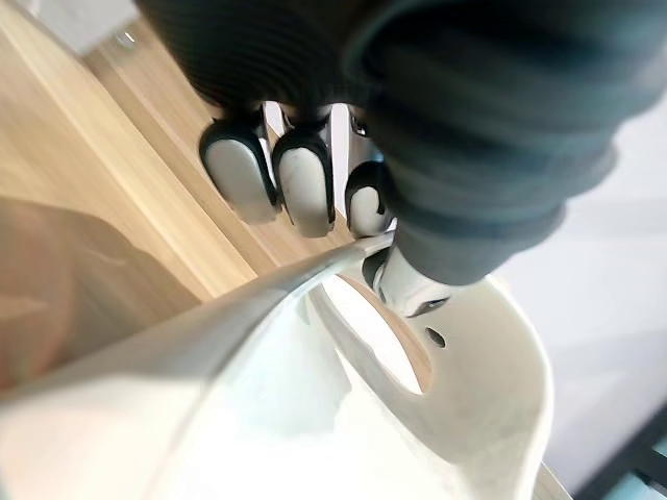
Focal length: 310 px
camera depth of the point at 43,147 - 137 mm
camera depth of the point at 140,319 - 129 mm
the point at 465,338 observed depth - 128 mm
